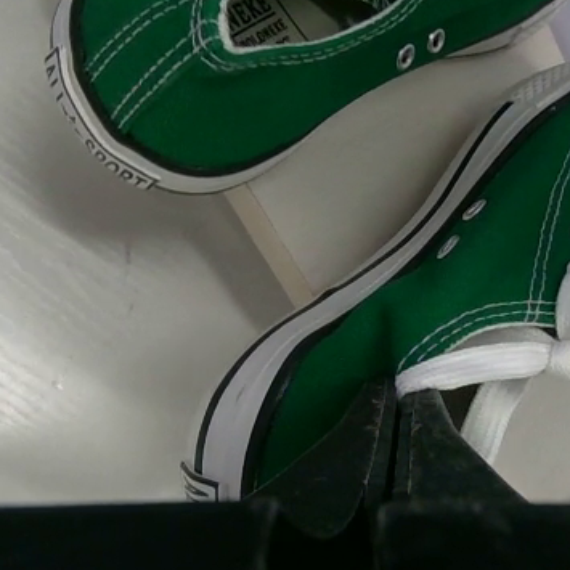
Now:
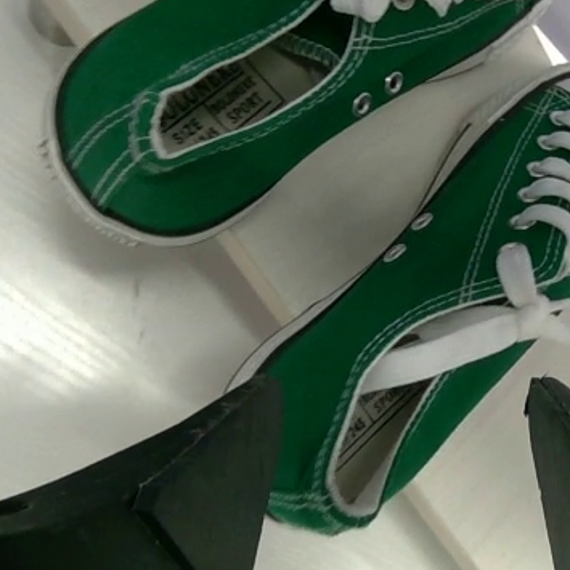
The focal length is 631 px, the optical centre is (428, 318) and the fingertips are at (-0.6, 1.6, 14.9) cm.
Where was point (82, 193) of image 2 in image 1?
[96, 113]
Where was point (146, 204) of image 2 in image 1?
[181, 125]
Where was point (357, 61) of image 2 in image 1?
out of view
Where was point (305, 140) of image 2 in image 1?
[350, 84]
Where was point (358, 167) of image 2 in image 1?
[369, 144]
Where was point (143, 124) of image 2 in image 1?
[209, 6]
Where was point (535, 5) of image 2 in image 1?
out of view
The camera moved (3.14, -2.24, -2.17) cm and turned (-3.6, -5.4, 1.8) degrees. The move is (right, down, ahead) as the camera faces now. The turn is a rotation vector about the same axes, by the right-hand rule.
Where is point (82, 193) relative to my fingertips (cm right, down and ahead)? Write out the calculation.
Same point in image 1: (96, 113)
Lens distortion: small
Corrected for the turn = (96, 113) rotated by (3.6, 5.4, -1.8) degrees = (156, 88)
Parallax in y = 88 − 193 = -105 px
Pixels from centre = 88 − 318 = -230 px
Depth = (focal length × move down − pixels from centre × move ahead) / parallax = (631 × (-2.24) − (-230) × (-2.17)) / (-105) = (-1413.44 − 499.1) / (-105) = -1912.54 / (-105) = 18.2 cm
Right of the camera ≈ -10.1 cm
Down from the camera ≈ -3.7 cm
From the fingertips = (right, down, depth) − fingertips = (-10.1, -3.7, 18.2) − (-0.6, 1.6, 14.9) = (-9.5, -5.3, 3.3) cm
Between the fingers? no
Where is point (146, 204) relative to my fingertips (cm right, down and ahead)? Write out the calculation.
Same point in image 1: (181, 125)
Lens distortion: small
Corrected for the turn = (181, 125) rotated by (3.6, 5.4, -1.8) degrees = (237, 95)
Parallax in y = 95 − 204 = -109 px
Pixels from centre = 95 − 318 = -223 px
Depth = (focal length × move down − pixels from centre × move ahead) / parallax = (631 × (-2.24) − (-223) × (-2.17)) / (-109) = (-1413.44 − 483.91) / (-109) = -1897.35 / (-109) = 17.4 cm
Right of the camera = (x − centre x) × depth / focal length = (146 − 428) × 17.4 / 631 = -7.8 cm
Down from the camera = (y − centre y) × depth / focal length = (204 − 318) × 17.4 / 631 = -3.1 cm
From the fingertips = (right, down, depth) − fingertips = (-7.8, -3.1, 17.4) − (-0.6, 1.6, 14.9) = (-7.2, -4.7, 2.5) cm
Between the fingers? no
